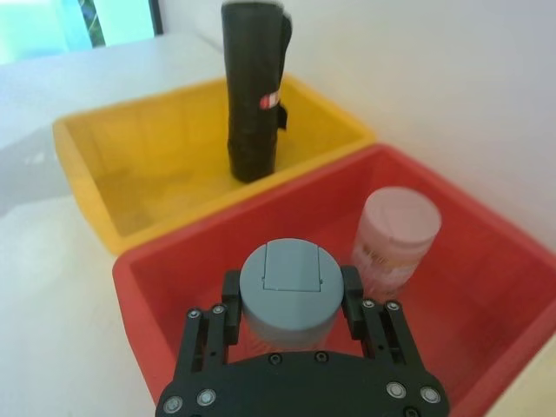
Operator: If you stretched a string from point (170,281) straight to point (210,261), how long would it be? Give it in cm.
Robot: roughly 3.0 centimeters
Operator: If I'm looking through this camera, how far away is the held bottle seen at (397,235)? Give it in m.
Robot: The held bottle seen at (397,235) sits about 0.206 meters away.
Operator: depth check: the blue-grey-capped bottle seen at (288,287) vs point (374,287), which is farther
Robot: It would be point (374,287).
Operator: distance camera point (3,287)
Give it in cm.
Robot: Roughly 26.2 centimeters.
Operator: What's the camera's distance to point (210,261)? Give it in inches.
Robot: Somewhere near 9.5 inches.
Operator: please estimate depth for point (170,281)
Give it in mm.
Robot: Its depth is about 228 millimeters.
